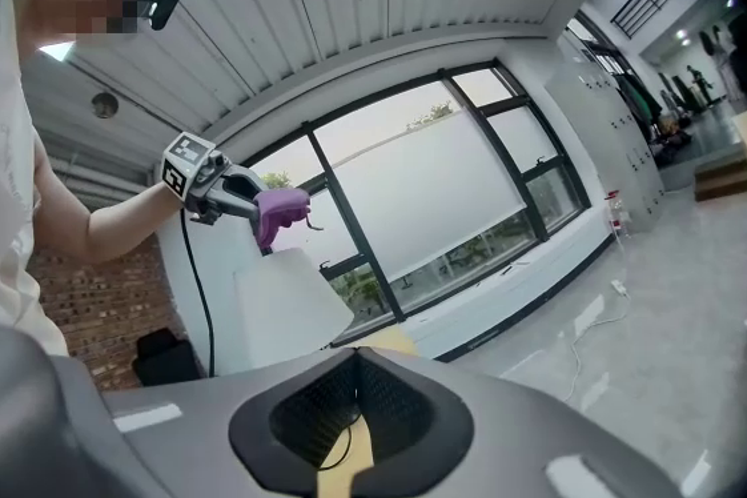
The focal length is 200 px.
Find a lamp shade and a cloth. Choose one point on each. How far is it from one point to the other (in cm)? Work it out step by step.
Lamp shade: at (284, 298), depth ≈ 30.9 cm
Cloth: at (276, 209), depth ≈ 29.1 cm
Difference across the image ≈ 14.1 cm
Depth difference = 30.9 - 29.1 = 1.8 cm
Total distance = √(difference across the image² + depth difference²) = √(14.1² + 1.8²) = 14.2 cm
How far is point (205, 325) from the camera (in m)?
1.656
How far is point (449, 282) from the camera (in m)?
1.799
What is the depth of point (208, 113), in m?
1.470
